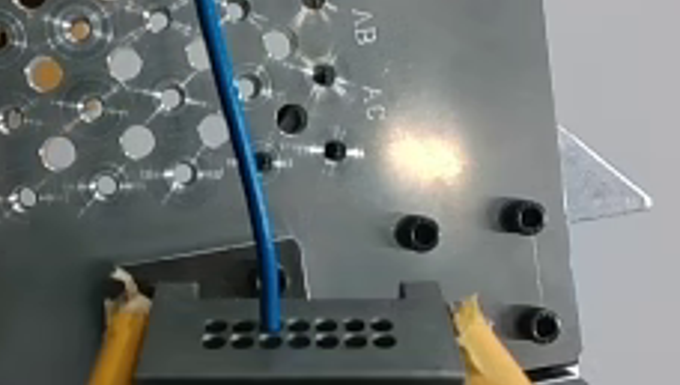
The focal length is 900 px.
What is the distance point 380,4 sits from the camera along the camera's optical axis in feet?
0.775

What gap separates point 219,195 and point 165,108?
0.085 ft

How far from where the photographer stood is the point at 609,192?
27.0 cm

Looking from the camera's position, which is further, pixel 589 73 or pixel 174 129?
pixel 589 73

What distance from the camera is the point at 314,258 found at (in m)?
0.237

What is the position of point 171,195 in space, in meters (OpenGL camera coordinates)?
(-0.043, -0.001, -0.228)

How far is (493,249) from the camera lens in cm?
24.7

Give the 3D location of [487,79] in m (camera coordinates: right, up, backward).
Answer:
(0.039, 0.030, -0.243)

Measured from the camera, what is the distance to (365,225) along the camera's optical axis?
239 millimetres

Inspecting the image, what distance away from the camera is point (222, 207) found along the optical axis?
0.757 feet

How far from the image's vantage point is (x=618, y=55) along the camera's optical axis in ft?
0.954

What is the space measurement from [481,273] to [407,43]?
6.5 cm

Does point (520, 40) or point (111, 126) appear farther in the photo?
point (520, 40)

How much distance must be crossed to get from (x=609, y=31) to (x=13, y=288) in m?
0.195

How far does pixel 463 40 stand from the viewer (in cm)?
24.2

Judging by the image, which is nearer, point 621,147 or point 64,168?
point 64,168

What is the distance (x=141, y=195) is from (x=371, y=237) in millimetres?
61

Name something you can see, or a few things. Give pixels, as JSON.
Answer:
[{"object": "black connector", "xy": [299, 350]}, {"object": "blue cable", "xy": [225, 79]}]
